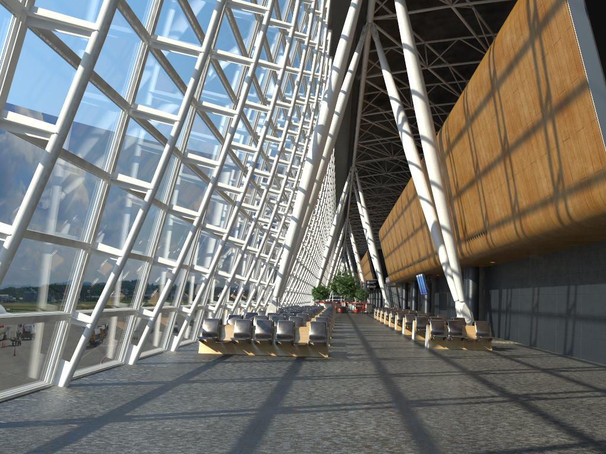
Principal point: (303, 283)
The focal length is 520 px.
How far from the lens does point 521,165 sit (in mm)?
12652

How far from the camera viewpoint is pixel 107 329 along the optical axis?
31.8ft

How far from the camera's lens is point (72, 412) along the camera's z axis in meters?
6.29

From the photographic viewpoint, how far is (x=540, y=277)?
17.0 meters

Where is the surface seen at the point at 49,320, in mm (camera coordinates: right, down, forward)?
(-3623, 522, 7455)

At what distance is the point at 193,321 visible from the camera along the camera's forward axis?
15.6 meters

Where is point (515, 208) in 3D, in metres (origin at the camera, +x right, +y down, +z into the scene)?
(5.57, -1.97, 13.66)

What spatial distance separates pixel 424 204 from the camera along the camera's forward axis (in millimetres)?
22266

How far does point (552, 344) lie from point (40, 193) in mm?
15036

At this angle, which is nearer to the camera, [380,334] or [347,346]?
[347,346]

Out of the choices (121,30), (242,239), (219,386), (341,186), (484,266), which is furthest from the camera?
(341,186)

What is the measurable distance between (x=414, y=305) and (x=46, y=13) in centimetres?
3806

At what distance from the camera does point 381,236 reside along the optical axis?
155ft

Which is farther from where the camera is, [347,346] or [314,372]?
[347,346]

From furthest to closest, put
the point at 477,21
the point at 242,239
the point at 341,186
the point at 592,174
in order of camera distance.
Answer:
the point at 341,186 > the point at 477,21 > the point at 242,239 > the point at 592,174

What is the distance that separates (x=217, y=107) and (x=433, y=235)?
13451 millimetres

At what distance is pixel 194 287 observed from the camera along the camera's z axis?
1469cm

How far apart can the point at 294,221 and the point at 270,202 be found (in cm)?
199

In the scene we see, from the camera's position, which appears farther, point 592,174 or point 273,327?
point 273,327

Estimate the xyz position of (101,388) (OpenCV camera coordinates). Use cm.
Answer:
(-306, 160, 792)

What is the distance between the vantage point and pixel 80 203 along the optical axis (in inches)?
298

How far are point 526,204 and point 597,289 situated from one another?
2883mm

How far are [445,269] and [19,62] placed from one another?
60.5 feet
